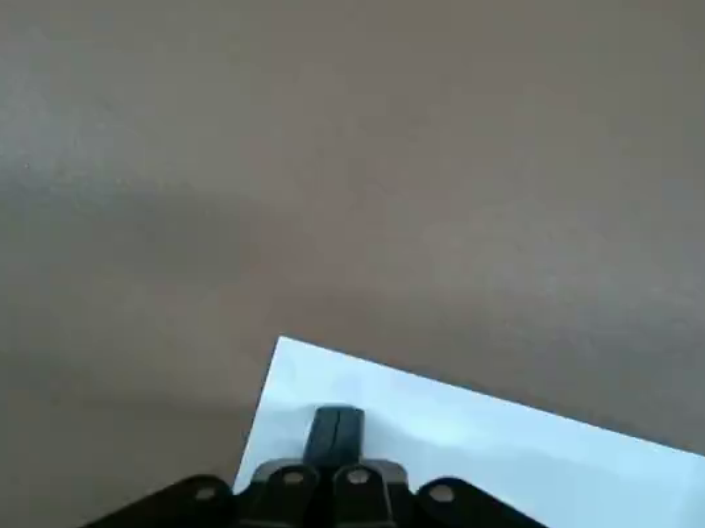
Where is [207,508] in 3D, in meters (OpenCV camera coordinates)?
(-0.028, 0.048, 0.100)

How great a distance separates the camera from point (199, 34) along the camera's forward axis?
15.5cm

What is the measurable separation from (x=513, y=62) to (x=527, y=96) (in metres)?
0.012

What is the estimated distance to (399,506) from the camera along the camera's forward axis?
10.0 cm

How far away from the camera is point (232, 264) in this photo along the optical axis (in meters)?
0.157

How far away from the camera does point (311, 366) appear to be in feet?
0.517

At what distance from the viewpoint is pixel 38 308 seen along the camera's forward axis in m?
0.154

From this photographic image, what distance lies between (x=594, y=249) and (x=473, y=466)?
81 millimetres

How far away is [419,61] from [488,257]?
65 mm

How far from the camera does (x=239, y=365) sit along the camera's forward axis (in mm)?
158

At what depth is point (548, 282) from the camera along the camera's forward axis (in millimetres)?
163

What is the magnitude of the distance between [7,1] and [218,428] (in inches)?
5.52

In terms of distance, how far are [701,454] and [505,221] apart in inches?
4.11

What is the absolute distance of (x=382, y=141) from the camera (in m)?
0.159

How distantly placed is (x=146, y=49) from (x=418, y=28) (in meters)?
0.083

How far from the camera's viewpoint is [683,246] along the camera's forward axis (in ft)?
0.543

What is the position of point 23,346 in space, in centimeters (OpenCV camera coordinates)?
(-9.8, 2.5, 15.4)

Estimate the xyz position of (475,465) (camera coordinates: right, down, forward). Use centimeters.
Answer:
(3.9, 6.5, 16.1)
